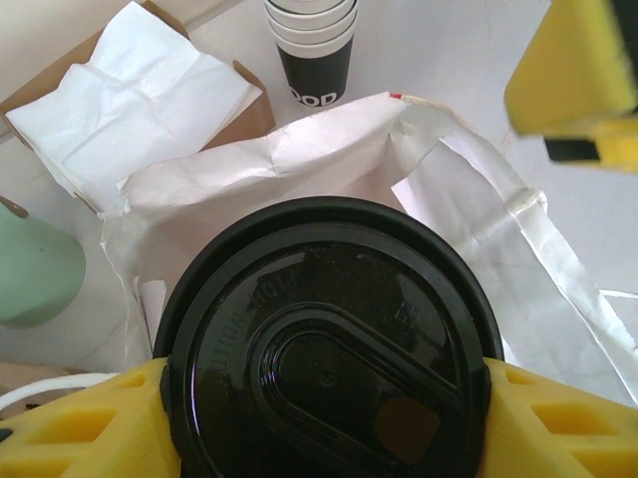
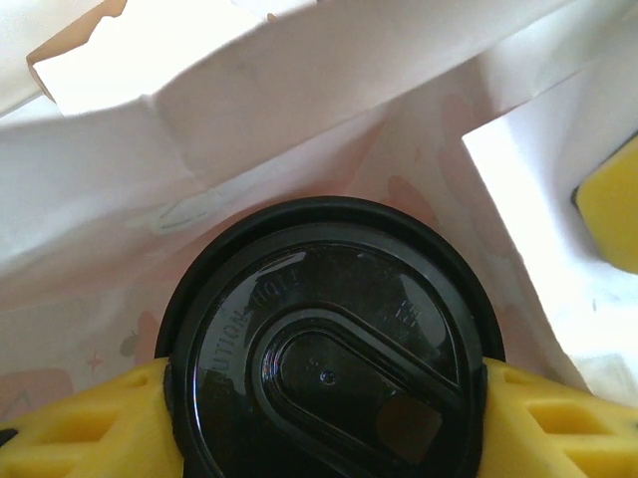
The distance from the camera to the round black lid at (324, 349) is 0.091 m.
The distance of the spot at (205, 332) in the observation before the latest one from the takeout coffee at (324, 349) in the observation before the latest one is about 0.028 m.
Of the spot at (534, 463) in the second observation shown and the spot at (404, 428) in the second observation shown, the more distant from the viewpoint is the spot at (404, 428) in the second observation shown.
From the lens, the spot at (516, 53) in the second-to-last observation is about 0.472 m away.
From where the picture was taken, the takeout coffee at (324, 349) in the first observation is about 0.090 m away.
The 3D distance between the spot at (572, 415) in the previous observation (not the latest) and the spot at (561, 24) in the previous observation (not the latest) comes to 0.082 m.
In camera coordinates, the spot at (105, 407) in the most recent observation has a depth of 0.071 m.
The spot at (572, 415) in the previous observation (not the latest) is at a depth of 0.070 m.
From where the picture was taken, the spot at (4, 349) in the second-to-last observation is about 0.377 m away.
